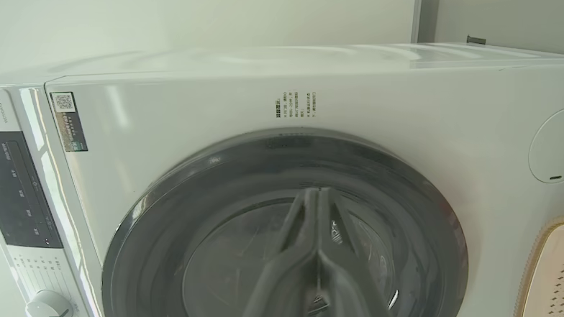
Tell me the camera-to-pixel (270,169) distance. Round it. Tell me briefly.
It's 17 inches away.

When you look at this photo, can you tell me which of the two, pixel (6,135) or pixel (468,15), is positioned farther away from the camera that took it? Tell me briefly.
My answer is pixel (468,15).

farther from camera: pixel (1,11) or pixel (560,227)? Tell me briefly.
The more distant is pixel (1,11).

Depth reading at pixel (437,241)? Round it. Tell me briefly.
About 18 inches.

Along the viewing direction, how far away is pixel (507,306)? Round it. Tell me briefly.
21 inches or so.

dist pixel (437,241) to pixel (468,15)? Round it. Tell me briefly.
That's roughly 26 inches.

